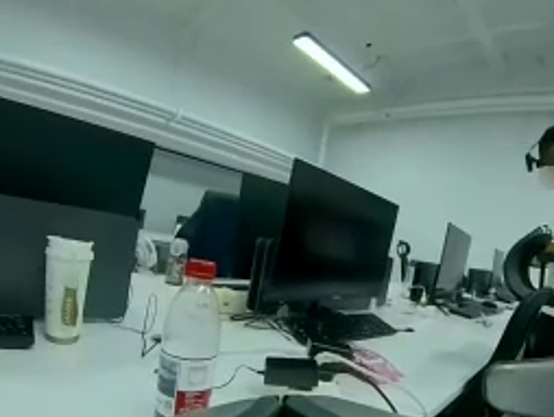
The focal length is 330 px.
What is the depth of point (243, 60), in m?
3.78
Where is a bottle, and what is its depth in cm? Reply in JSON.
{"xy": [193, 317], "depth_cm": 33.4}
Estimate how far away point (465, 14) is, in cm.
254.9
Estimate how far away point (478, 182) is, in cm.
337.6
